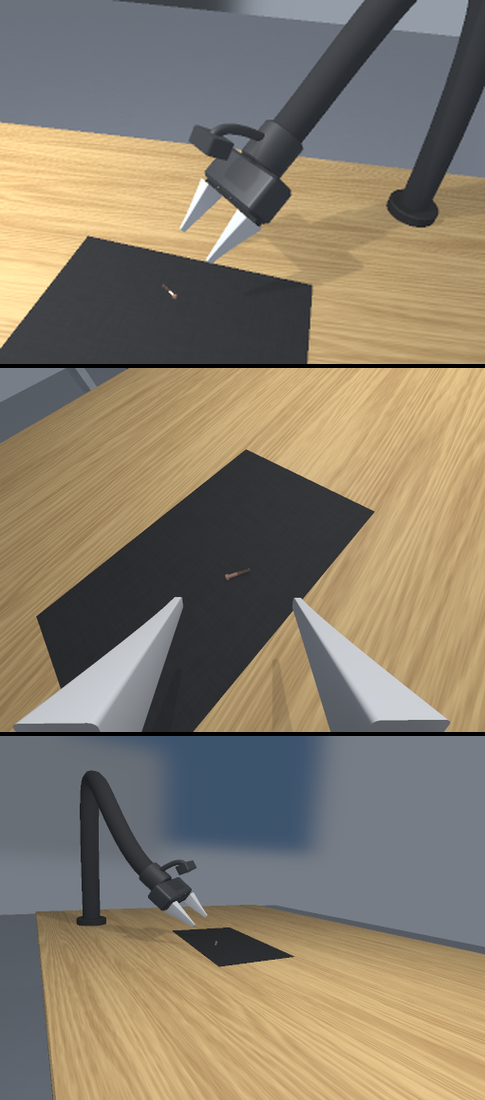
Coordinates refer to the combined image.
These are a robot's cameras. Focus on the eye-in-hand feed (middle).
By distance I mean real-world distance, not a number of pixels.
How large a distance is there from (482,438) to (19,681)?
623 mm

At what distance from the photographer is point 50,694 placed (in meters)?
0.182

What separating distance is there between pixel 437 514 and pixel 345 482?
0.104 m

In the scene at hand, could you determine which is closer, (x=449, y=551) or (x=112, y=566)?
(x=449, y=551)

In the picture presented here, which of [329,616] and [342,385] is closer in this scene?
[329,616]

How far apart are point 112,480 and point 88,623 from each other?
0.242 m

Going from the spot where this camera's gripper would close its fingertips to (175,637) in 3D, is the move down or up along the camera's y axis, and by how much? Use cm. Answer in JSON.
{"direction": "down", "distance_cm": 5.1}

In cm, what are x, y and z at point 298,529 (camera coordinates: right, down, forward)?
(6.8, -2.5, 22.6)

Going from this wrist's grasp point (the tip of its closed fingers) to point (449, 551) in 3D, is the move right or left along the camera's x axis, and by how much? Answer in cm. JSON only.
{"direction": "right", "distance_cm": 21.4}

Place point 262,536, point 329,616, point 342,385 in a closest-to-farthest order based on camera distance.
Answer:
point 329,616 → point 262,536 → point 342,385

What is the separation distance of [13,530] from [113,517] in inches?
7.03

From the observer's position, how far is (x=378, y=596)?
0.180 m

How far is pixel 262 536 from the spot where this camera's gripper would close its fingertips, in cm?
11.4

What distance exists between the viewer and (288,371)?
0.420 meters

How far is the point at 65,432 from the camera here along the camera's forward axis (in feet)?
1.439

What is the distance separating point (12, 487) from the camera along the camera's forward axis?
363 mm

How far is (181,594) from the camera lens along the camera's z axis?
208 mm

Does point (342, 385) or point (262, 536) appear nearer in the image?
point (262, 536)

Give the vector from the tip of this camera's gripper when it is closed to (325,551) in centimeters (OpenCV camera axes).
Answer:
(9.6, -3.5, 7.7)

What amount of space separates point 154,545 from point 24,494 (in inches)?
12.64

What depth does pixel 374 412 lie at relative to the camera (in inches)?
12.18

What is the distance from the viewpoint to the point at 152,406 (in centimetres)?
43.7

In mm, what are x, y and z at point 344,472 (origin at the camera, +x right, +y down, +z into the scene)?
(141, -106, 258)

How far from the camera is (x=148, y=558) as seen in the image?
238mm

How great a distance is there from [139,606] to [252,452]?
279 millimetres

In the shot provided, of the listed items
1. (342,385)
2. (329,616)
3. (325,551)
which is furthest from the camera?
(342,385)

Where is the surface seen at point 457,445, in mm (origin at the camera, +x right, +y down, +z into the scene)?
(290, -140, 251)
